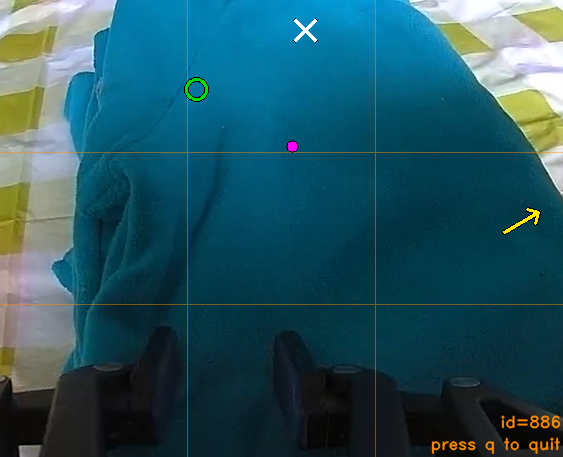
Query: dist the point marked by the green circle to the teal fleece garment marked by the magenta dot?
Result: 0.055 m
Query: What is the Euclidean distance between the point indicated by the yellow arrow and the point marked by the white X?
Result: 0.152 m
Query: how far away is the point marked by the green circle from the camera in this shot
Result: 0.236 m
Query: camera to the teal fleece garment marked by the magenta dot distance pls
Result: 0.216 m
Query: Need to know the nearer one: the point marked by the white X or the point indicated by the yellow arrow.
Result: the point indicated by the yellow arrow
